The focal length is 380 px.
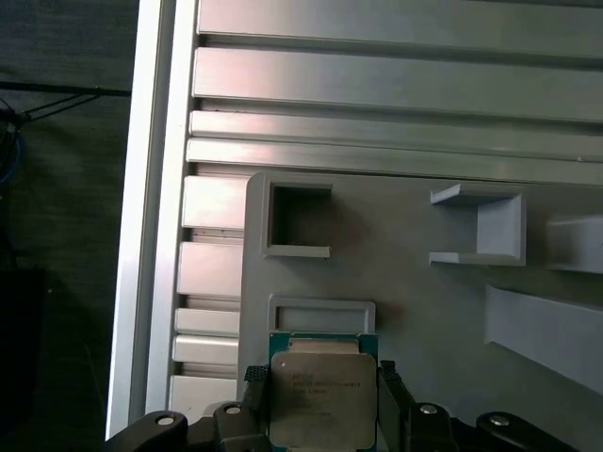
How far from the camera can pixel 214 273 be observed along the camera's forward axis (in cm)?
22.4

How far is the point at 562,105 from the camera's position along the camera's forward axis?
22.5 centimetres

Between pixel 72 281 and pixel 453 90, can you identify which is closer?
pixel 453 90

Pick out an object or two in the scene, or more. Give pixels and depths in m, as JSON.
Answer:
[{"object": "grey tray", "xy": [405, 310], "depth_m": 0.214}, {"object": "cpu", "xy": [320, 400], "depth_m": 0.148}]

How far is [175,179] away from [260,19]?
0.366ft

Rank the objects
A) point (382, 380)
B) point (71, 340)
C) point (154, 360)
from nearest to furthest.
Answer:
point (382, 380), point (154, 360), point (71, 340)

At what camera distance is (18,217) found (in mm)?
1083

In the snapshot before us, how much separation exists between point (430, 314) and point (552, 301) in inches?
2.58

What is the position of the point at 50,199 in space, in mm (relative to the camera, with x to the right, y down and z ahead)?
(-732, -90, 1087)

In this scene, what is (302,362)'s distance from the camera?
5.86 inches

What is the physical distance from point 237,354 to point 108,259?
3.275 feet

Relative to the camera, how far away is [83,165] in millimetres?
1093

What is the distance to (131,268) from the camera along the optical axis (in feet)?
0.73

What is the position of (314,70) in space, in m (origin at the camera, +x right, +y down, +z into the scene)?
(0.009, -0.097, 0.227)

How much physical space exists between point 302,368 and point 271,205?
0.251 feet

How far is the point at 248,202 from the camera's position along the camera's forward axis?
220 millimetres

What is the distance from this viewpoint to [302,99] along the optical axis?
0.744 feet

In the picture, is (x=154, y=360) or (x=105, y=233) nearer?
(x=154, y=360)
